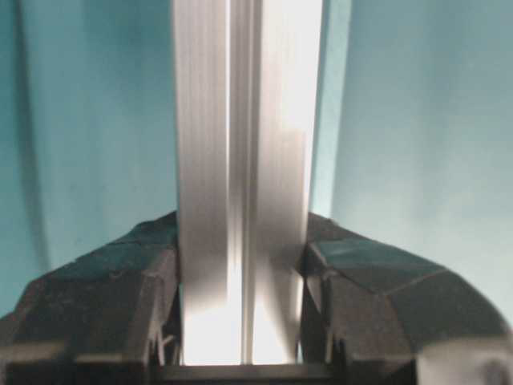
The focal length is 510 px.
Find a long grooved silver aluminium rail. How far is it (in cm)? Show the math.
Pixel: (246, 55)
Edge pixels: (179, 182), (309, 182)
Size in pixels = 309 - 179 = 130 px
True size ≈ 2.9 cm
Distance from the camera = focal length * true size / size in pixels = 510 * 2.9 / 130 = 11.4 cm
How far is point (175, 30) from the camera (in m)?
0.103
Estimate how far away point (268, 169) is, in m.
0.112
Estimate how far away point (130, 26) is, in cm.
30.1
